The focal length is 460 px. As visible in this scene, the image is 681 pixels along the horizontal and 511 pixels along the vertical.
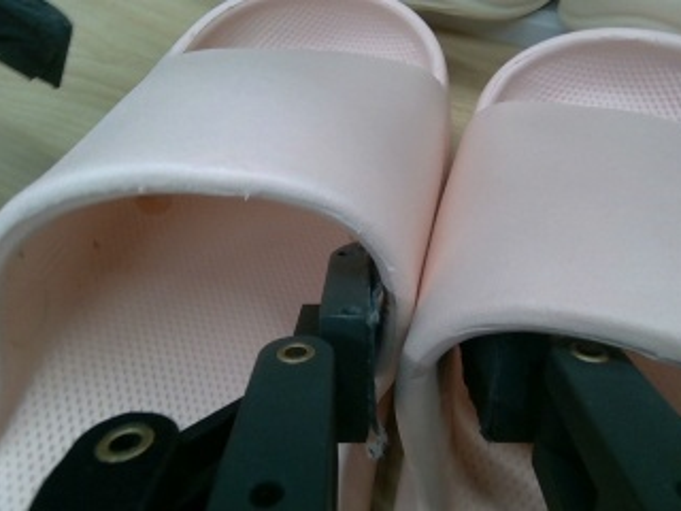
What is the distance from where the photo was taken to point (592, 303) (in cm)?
6.6

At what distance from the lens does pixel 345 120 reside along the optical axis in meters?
0.098

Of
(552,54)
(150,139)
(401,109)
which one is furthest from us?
(552,54)

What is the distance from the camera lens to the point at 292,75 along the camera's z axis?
0.355 feet

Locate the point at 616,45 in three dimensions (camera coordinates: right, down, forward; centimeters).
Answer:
(8.7, -6.7, 13.9)

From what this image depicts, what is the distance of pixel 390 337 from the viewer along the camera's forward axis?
0.090m

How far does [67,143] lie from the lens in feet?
0.794

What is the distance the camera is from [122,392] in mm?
128

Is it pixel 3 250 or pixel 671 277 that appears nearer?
pixel 671 277

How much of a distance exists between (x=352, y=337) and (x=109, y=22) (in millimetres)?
298

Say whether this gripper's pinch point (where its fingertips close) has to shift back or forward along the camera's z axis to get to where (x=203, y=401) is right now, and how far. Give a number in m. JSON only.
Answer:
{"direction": "forward", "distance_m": 0.025}

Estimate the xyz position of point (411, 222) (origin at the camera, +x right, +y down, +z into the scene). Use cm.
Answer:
(1.4, -0.7, 9.2)

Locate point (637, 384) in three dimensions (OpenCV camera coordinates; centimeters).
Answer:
(4.0, 1.7, 5.9)

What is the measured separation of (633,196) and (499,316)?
36 mm

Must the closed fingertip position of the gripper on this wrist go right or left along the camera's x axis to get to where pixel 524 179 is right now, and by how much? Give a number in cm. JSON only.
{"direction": "right", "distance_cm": 1.8}

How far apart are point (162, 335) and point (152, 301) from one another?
0.011 metres

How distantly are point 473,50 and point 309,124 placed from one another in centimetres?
14.1

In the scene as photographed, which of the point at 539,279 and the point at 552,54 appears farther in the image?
the point at 552,54

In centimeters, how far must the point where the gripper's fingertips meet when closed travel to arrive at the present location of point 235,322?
7.1

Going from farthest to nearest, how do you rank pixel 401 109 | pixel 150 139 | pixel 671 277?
1. pixel 401 109
2. pixel 150 139
3. pixel 671 277

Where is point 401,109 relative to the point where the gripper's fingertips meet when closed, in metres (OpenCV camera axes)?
(-0.003, -0.043, 0.003)

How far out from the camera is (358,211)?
0.083 metres

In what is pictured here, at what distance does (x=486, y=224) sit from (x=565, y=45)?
0.101 metres

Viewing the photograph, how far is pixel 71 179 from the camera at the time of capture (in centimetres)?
8.3

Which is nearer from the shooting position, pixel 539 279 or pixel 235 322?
pixel 539 279

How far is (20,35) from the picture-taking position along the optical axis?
0.494 ft

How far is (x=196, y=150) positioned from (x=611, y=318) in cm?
7.4
